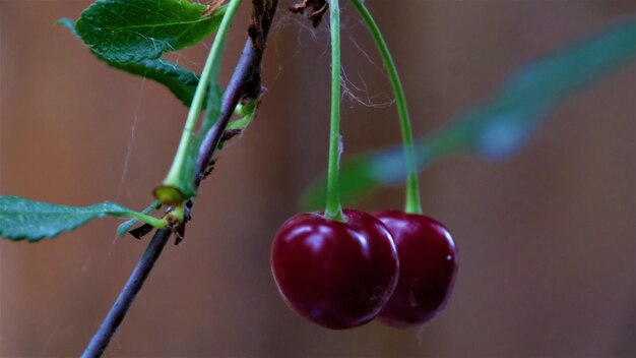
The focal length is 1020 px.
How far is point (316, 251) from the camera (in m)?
0.166
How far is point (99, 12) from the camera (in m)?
0.172
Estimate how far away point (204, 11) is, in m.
0.179
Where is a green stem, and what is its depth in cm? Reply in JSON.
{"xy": [148, 220], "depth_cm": 15.7}
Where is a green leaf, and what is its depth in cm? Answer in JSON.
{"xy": [153, 71], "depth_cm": 19.3}
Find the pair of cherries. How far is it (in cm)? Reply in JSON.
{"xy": [365, 269], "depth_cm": 16.6}
